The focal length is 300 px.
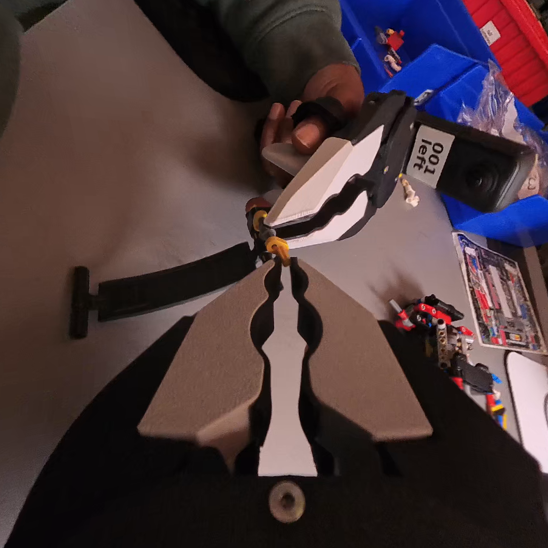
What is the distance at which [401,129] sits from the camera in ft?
0.669

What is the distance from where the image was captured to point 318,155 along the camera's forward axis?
0.535 feet

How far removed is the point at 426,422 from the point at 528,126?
68.1 cm

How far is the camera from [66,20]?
22.7 centimetres

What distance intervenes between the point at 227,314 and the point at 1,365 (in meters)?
0.120

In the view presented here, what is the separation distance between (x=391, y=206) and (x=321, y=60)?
0.184m

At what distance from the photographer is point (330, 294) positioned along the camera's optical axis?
0.349ft

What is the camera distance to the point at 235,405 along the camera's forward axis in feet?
0.222

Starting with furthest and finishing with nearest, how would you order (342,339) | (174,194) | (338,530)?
(174,194) → (342,339) → (338,530)

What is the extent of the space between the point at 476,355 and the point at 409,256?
0.470 ft

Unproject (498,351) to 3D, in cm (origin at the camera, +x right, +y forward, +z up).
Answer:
(29.2, 37.5, -10.1)

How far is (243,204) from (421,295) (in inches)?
8.68

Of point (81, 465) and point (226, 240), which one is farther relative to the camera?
point (226, 240)

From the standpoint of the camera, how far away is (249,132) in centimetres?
28.3

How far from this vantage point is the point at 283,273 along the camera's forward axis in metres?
0.244

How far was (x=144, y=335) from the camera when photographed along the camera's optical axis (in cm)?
17.5

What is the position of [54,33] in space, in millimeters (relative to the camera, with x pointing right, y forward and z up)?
(-145, 219, 159)

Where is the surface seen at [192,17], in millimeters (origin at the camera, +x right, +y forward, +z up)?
(-67, 270, 213)

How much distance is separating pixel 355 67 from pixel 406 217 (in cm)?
18.8

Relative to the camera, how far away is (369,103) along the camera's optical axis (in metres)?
0.176

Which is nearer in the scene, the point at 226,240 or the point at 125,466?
the point at 125,466

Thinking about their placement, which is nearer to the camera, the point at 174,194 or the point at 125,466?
the point at 125,466

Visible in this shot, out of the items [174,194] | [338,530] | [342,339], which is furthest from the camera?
[174,194]
